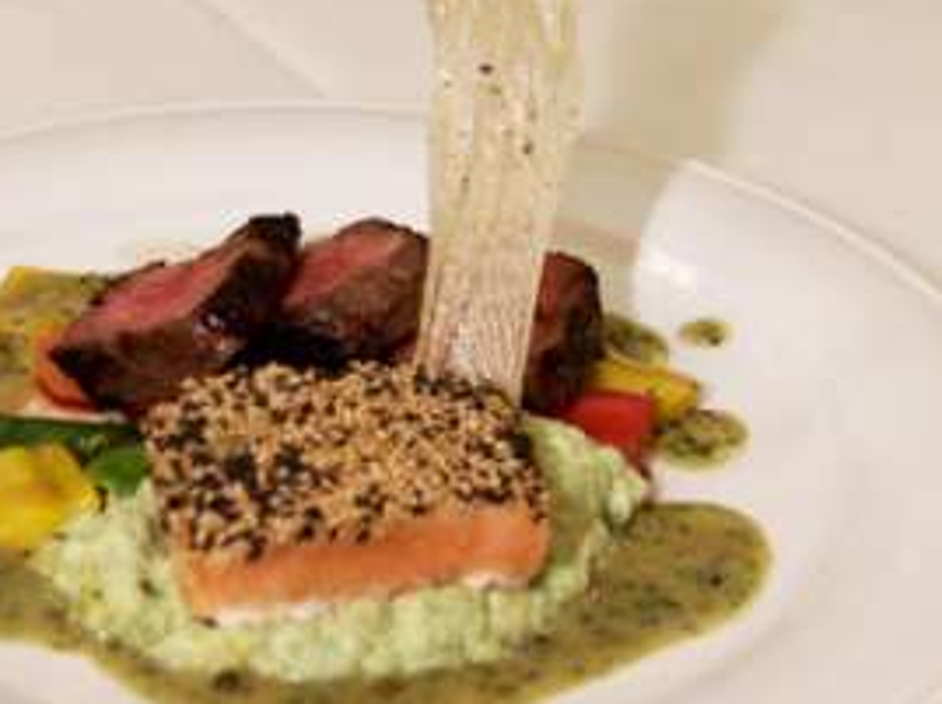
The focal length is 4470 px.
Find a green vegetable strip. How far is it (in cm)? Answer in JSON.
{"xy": [40, 432], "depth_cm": 95.6}
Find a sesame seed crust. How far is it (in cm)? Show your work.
Position in the image: (330, 457)
Edge pixels: (152, 467), (527, 446)
Size in the image = √((527 − 152)² + (467 − 446)²) = 376 px
Physical size ≈ 7.6 cm
Distance from the camera = focal length × physical size ÷ size in the image = 4470 × 7.6 ÷ 376 = 90.4 cm
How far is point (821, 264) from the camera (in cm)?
102.7
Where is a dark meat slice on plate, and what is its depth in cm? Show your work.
Position in the image: (180, 316)
Edge pixels: (75, 380), (299, 239)
Size in the image = √((299 − 75)² + (380 − 239)²) = 265 px
Physical size ≈ 5.7 cm
Distance from the camera = focal length × physical size ÷ size in the image = 4470 × 5.7 ÷ 265 = 96.1 cm
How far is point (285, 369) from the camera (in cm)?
93.9
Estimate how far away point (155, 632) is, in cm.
89.4
